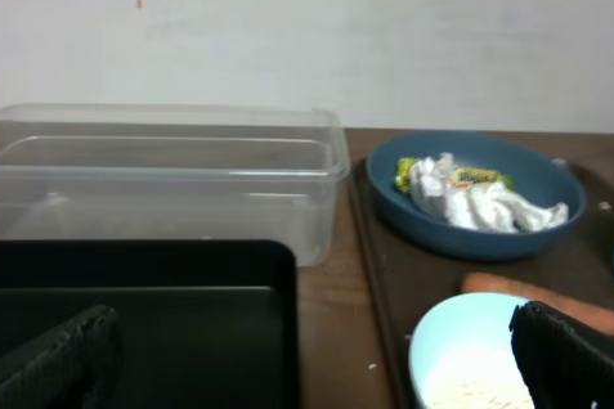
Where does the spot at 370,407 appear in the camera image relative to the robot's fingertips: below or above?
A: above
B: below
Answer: B
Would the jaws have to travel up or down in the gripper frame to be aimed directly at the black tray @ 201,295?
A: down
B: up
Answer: A
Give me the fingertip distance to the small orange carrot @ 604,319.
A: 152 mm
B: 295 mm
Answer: B
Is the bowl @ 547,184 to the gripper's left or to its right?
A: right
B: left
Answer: A
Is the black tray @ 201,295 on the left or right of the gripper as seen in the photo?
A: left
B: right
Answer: A
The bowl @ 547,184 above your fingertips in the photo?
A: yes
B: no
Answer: A
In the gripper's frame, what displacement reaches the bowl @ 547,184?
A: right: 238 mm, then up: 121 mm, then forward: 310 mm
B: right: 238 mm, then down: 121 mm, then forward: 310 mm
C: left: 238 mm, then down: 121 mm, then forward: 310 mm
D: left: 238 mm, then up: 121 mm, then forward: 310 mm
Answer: B
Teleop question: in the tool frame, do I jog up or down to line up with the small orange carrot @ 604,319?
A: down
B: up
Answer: A
